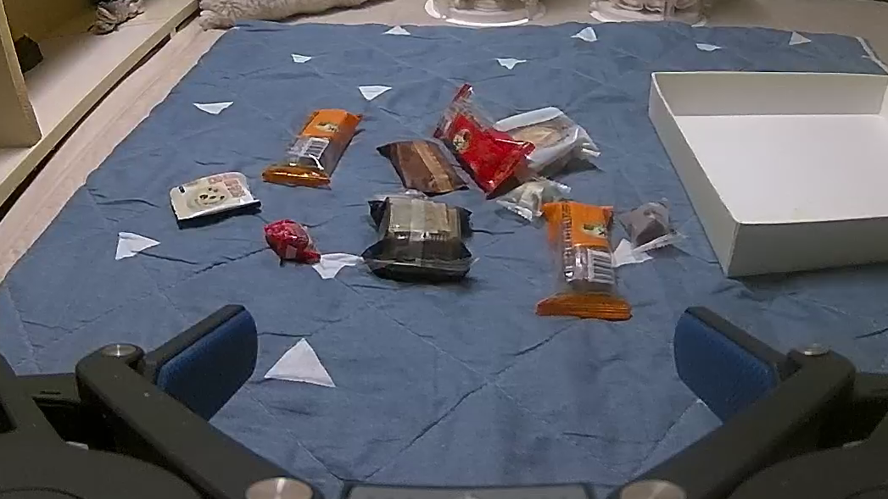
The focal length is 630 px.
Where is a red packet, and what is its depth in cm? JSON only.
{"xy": [484, 139], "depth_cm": 58.2}
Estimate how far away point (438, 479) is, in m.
0.295
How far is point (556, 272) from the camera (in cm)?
45.6
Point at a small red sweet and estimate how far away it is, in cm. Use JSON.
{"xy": [292, 241], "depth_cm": 44.8}
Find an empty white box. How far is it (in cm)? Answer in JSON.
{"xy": [832, 169], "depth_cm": 56.3}
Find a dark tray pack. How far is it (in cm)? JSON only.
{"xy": [420, 239], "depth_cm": 44.1}
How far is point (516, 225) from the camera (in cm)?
51.5
